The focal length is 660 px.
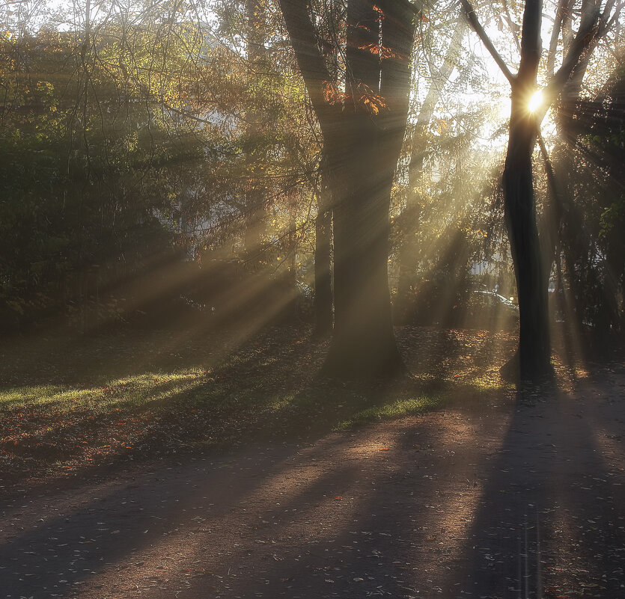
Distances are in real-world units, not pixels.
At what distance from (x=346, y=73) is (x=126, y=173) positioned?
24.0ft

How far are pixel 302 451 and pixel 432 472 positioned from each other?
1949mm

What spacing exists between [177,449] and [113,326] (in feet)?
47.9

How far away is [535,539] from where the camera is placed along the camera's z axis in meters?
5.21

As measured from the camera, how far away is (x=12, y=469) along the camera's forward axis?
7605 mm

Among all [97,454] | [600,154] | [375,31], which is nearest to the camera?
[97,454]

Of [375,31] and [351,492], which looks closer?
[351,492]

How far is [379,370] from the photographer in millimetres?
13086

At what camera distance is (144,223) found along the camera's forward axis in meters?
20.8

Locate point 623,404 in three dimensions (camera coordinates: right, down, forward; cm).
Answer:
(557, 189, 1191)

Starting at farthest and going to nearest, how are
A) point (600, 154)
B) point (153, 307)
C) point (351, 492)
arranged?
point (153, 307)
point (600, 154)
point (351, 492)

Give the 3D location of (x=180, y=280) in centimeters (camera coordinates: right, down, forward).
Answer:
(-474, -67, 2391)

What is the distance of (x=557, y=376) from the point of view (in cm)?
1494

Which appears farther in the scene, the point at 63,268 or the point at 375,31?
the point at 63,268

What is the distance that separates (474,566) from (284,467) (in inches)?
128

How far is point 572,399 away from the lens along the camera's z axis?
1232cm

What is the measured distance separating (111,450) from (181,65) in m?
6.65

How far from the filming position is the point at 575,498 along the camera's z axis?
624cm

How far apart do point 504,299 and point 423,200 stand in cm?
867

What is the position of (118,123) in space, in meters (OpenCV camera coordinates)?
(-4.46, -4.07, 15.29)

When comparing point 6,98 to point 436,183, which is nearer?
point 6,98

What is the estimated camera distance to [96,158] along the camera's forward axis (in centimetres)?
1234

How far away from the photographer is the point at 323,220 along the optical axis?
16047 millimetres
